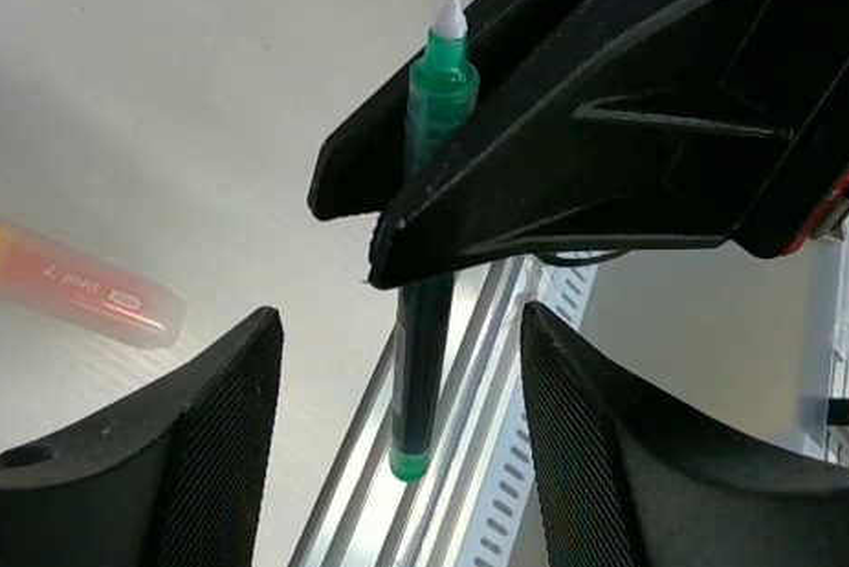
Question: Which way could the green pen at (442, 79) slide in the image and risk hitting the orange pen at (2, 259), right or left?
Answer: left

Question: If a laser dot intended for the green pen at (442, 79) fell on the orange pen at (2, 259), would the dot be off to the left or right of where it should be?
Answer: left

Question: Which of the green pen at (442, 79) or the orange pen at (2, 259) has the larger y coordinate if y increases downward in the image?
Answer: the orange pen

